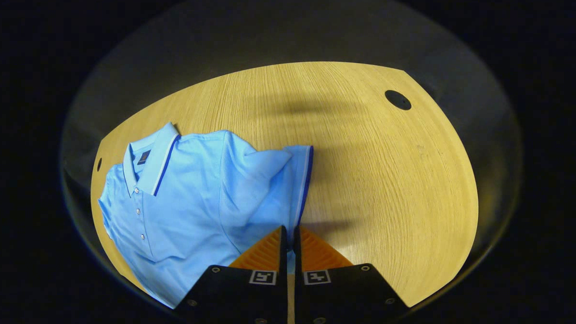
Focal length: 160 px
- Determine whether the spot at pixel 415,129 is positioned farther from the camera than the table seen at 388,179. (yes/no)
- yes
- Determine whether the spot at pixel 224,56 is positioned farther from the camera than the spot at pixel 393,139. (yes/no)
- yes
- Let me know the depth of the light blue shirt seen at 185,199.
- 15.1 centimetres
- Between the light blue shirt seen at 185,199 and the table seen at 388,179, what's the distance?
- 23.6 centimetres
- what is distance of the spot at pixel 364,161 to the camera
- 15.6 centimetres
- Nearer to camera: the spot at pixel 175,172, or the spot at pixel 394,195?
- the spot at pixel 394,195
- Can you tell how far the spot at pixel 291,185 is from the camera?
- 14.9 centimetres
